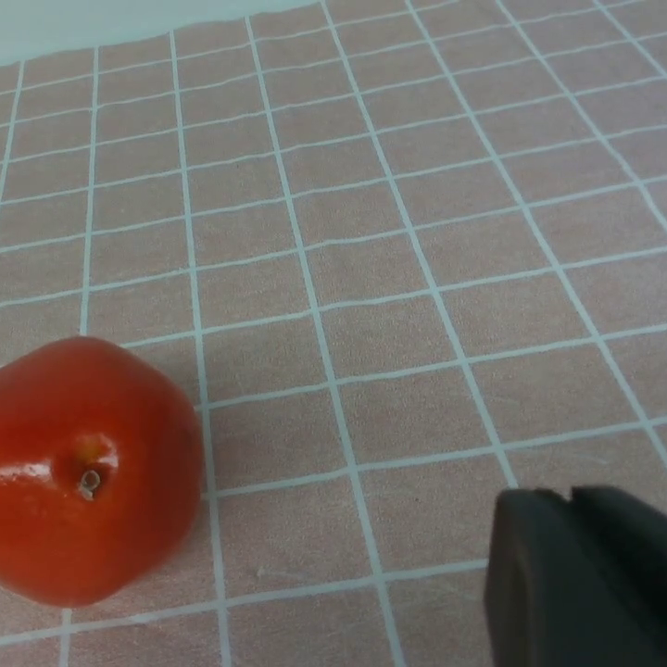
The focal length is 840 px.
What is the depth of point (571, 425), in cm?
28.2
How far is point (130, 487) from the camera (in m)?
0.222
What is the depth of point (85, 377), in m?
0.235
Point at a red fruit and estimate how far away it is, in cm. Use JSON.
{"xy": [69, 447], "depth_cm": 22.0}
